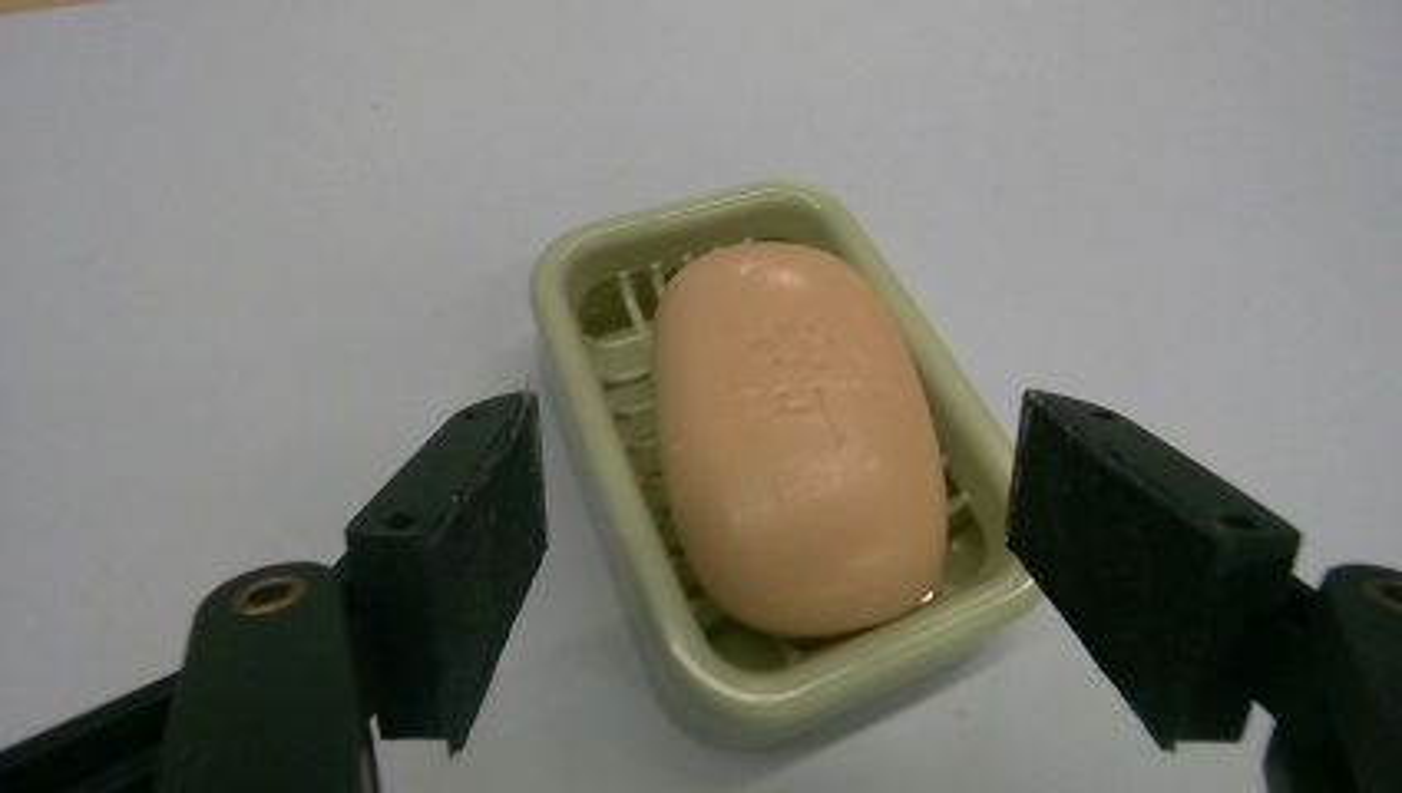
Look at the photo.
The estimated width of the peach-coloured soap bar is 0.054 meters.
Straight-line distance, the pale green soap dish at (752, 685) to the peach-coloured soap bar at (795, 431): 0.047 meters.
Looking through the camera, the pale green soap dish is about 0.124 meters away.
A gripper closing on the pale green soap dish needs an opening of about 0.086 meters.
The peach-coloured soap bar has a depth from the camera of 0.139 meters.
